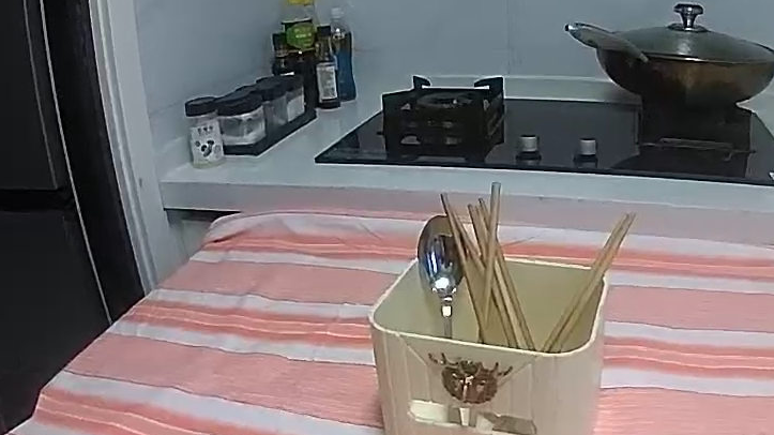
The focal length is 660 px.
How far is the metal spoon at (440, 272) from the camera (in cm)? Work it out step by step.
Real size ~ 8.8 cm
Edge pixels: (428, 220), (453, 324)
Size in pixels = sqrt((453 - 428)**2 + (324 - 220)**2) = 107 px
Distance = focal length * real size / size in pixels = 660 * 8.8 / 107 = 54.3 cm
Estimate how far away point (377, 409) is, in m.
0.559
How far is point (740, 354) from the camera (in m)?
0.608
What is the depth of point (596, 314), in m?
0.462
